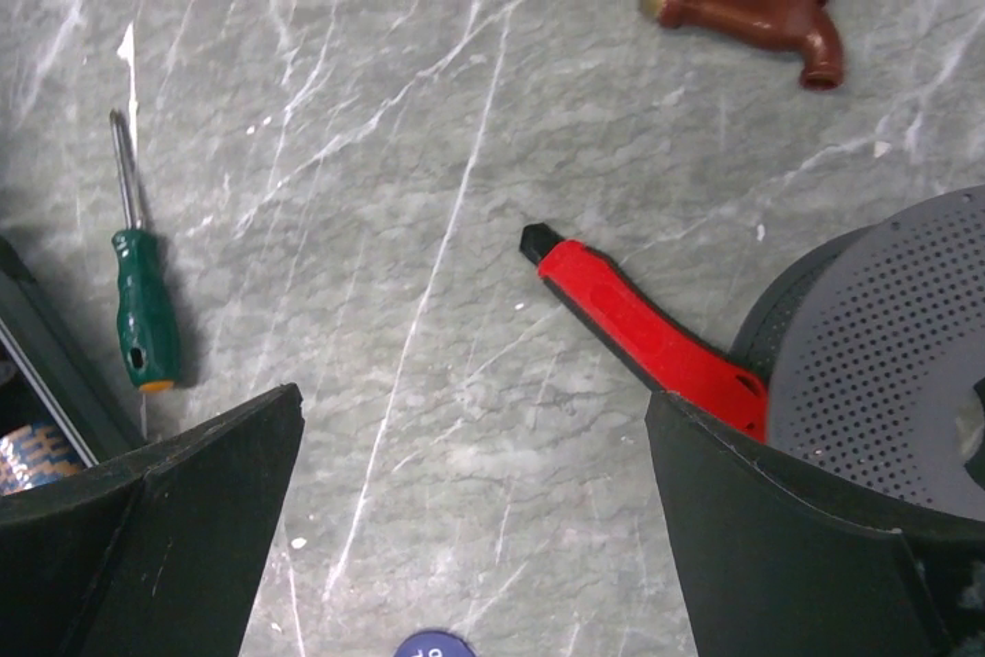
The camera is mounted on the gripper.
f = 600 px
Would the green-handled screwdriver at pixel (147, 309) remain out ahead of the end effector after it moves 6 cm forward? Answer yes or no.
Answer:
yes
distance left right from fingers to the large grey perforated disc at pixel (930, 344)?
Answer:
right by 17.7 cm
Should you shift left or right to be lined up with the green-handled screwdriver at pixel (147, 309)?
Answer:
left
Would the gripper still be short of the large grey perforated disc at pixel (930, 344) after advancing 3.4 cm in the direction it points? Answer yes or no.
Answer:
yes
